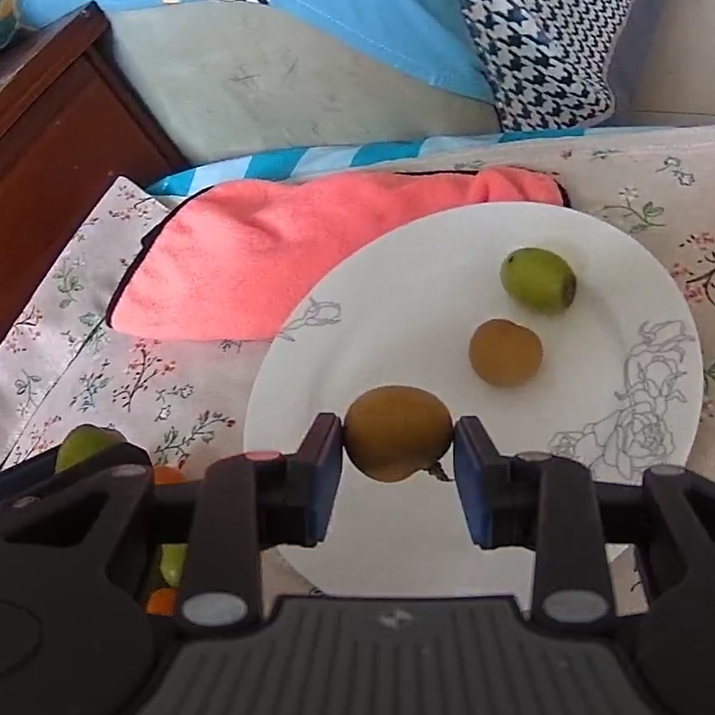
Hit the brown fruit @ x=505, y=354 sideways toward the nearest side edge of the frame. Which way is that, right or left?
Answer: right
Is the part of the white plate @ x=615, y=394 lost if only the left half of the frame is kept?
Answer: yes
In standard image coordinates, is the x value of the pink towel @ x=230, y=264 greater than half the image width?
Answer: no
